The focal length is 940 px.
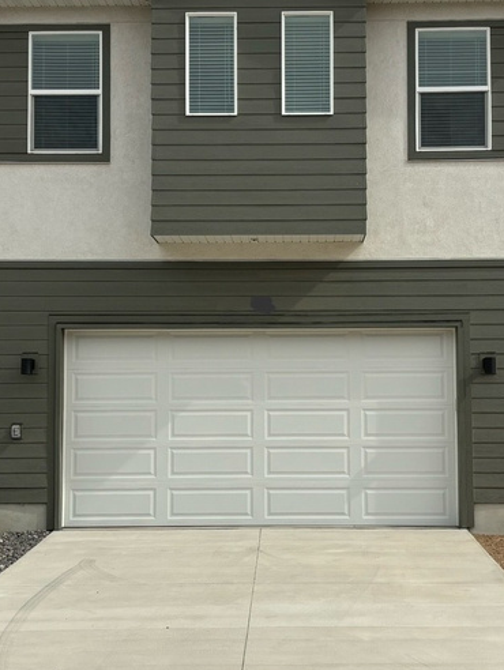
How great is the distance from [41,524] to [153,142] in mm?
4262

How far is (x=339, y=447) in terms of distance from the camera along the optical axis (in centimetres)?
1027

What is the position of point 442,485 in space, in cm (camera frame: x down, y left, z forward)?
(164, -207, 1020)

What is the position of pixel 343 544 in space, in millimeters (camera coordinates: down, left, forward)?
(2093, -920, 9362)

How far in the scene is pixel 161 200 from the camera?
980 centimetres

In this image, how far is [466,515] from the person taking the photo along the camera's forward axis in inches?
394

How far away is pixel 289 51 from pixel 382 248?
2310mm

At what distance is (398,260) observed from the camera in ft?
33.6

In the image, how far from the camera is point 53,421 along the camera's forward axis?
1027 centimetres

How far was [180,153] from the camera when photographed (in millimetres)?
9874

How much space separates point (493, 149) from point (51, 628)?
6825 mm

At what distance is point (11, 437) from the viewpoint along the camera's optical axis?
1025cm

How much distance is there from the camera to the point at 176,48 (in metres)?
9.94

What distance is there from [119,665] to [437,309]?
5.85 meters

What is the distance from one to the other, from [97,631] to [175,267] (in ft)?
15.8

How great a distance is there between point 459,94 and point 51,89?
4492 mm

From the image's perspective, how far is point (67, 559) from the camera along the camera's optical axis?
8804 millimetres

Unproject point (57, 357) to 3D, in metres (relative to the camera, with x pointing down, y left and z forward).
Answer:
(0.25, 2.12, 10.33)
